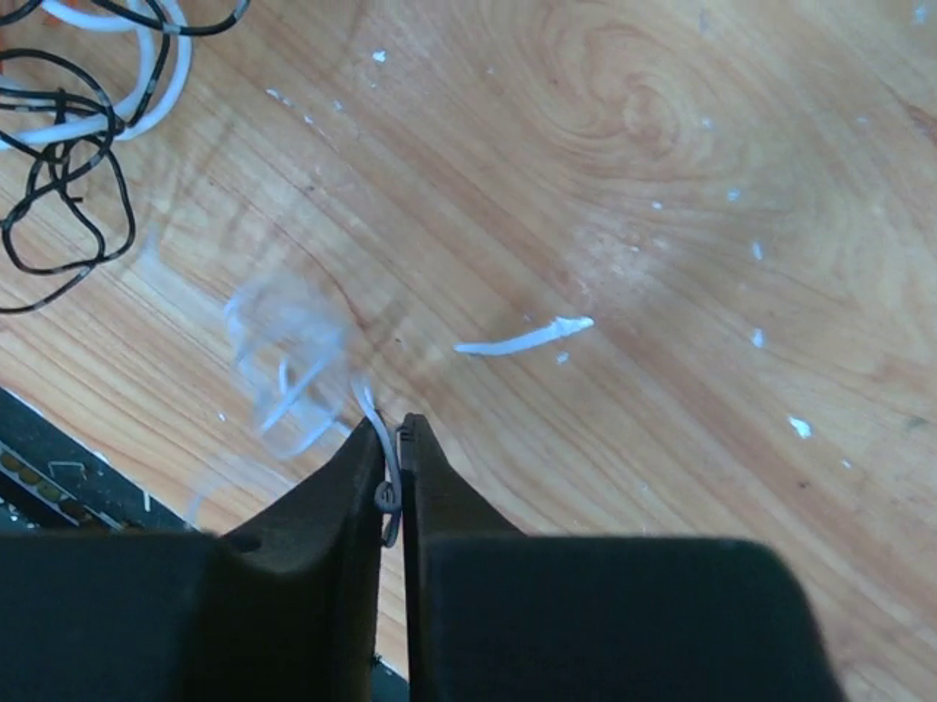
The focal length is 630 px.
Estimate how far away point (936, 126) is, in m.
0.130
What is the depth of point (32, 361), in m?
0.179
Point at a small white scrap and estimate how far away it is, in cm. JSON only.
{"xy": [568, 325], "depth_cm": 15.4}
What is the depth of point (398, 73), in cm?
14.0
